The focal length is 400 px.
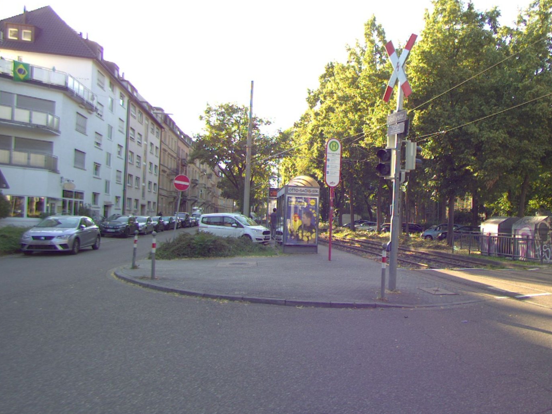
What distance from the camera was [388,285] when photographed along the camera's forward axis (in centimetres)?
774

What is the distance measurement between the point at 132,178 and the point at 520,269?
4837cm

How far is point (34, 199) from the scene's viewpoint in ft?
123

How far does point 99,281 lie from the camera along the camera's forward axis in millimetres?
8414

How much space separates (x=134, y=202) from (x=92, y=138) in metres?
15.8

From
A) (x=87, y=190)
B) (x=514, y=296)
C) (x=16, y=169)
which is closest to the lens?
(x=514, y=296)

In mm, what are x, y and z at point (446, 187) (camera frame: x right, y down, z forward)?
(9855, -1069, 21982)

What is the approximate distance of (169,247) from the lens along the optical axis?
14381mm

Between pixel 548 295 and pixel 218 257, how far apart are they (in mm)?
9260

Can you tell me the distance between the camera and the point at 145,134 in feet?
191

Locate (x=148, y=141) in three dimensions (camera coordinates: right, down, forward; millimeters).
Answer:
(-18602, -9313, 61405)

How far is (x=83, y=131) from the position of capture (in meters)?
37.1

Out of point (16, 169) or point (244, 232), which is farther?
point (16, 169)

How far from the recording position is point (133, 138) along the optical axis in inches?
2062

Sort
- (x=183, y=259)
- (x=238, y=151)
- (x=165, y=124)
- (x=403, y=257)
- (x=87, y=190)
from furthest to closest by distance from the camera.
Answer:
(x=165, y=124) > (x=87, y=190) > (x=238, y=151) > (x=403, y=257) > (x=183, y=259)

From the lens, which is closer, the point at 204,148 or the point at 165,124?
the point at 204,148

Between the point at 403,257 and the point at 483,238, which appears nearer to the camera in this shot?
the point at 403,257

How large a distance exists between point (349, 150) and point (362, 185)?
37.1m

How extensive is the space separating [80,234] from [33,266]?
624cm

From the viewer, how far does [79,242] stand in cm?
1693

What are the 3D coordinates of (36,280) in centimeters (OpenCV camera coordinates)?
(-472, 142, 845)

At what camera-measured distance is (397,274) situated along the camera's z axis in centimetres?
996

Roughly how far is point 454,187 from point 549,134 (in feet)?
19.1
